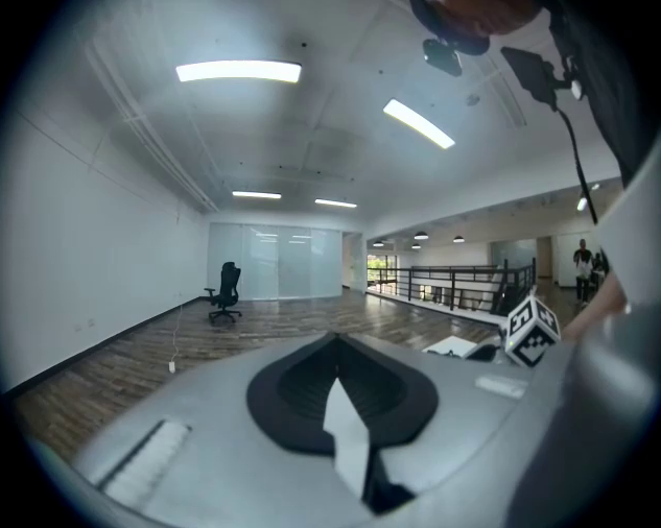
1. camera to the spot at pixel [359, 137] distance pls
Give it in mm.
Close to 2531 mm.
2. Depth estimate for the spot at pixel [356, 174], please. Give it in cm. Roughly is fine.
It's 382 cm away.
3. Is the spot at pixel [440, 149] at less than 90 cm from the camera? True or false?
False.
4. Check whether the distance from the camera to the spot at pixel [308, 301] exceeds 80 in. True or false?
True.
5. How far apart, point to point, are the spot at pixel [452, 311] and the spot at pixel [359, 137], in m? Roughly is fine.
The distance is about 3.99 m.
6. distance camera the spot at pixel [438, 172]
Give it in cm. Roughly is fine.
It's roughly 275 cm from the lens.
